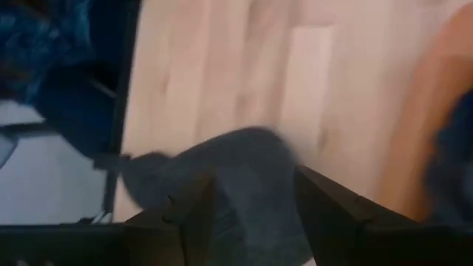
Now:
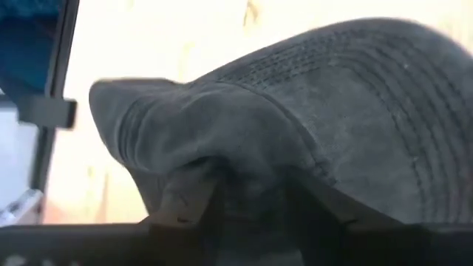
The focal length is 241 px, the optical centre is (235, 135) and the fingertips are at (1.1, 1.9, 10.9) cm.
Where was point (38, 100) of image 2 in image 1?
[106, 155]
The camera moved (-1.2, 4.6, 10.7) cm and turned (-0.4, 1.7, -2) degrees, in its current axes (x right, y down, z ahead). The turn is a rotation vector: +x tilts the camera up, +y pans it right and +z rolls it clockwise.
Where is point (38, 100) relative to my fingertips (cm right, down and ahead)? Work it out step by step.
Match in image 1: (106, 155)
Lens distortion: small
Without the rotation = (106, 155) rotated by (0.4, -1.7, 2) degrees = (96, 149)
Parallax in x = 96 - 38 = 58 px
Pixels from centre = 96 - 235 = -139 px
Depth = (focal length * move right - pixels from centre * move ahead) / parallax = (241 * (-1.2) - (-139) * 10.7) / 58 = (-289.2 - (-1487.3)) / 58 = 1198.1 / 58 = 20.7 cm
Right of the camera: about -17.2 cm
Down from the camera: about -3.1 cm
Offset = (right, down, depth) - fingertips = (-17.2, -3.1, 20.7) - (1.1, 1.9, 10.9) = (-18.3, -5.0, 9.8) cm
Would closing now pinch that exact spot? no
